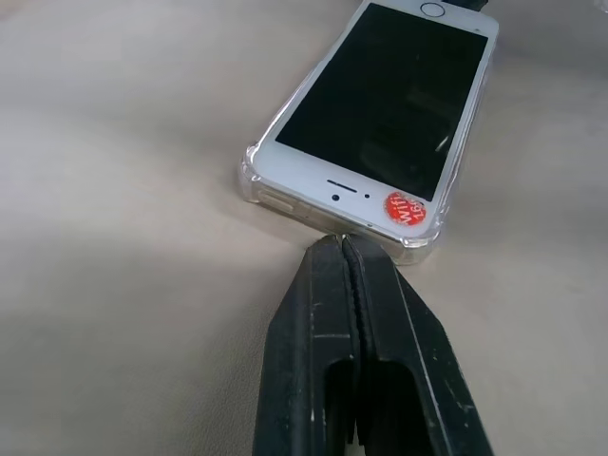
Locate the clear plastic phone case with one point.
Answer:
(249, 177)

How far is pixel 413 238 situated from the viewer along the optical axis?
0.101m

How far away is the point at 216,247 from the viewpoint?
10.3 centimetres

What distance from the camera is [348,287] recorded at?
0.226 ft

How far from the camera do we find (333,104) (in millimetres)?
124

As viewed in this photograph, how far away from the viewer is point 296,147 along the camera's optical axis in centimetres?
11.3

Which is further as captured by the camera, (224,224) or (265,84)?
(265,84)

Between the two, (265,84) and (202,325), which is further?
(265,84)

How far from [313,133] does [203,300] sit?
60mm

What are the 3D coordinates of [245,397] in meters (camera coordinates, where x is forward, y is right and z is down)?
(0.083, -0.013, 0.038)

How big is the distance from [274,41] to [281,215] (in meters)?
0.080

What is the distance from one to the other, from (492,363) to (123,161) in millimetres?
118

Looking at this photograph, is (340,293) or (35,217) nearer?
(340,293)

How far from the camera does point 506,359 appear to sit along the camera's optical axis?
0.094m

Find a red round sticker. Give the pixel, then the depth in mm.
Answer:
[405, 208], 106 mm

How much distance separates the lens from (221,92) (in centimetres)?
13.2

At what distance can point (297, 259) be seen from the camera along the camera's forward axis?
112 millimetres

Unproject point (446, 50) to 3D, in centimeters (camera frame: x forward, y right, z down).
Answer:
(14.2, 5.4, -6.8)
